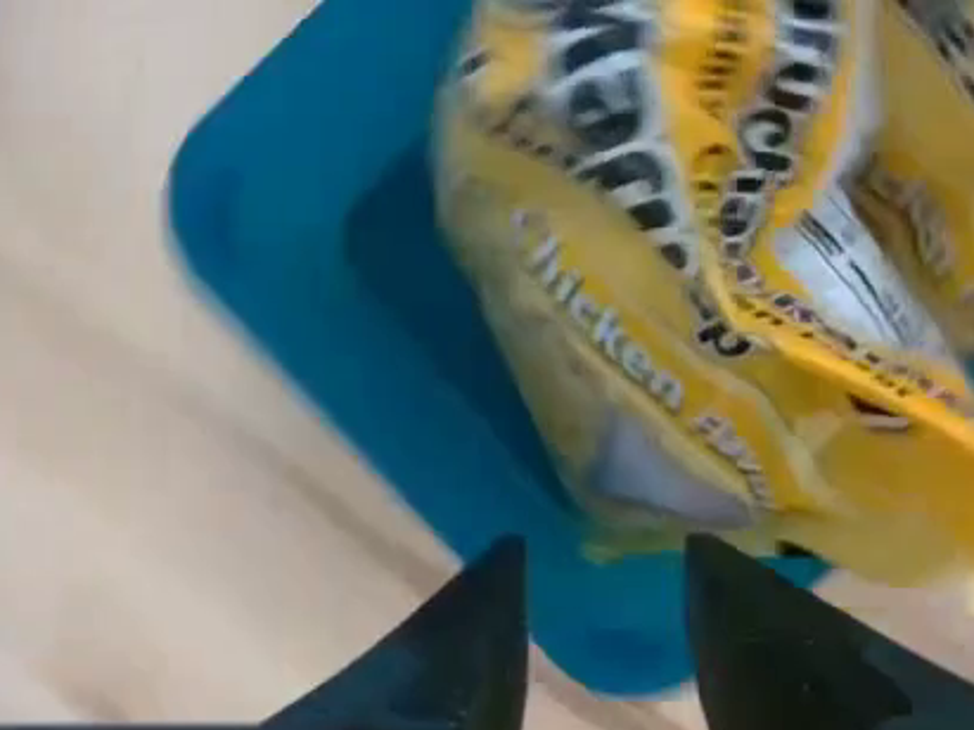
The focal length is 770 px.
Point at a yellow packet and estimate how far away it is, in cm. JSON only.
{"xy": [740, 309], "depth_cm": 10.7}
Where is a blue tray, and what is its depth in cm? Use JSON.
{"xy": [302, 226], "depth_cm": 19.0}
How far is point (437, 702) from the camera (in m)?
0.061
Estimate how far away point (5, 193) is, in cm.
18.7
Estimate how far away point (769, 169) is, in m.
0.109
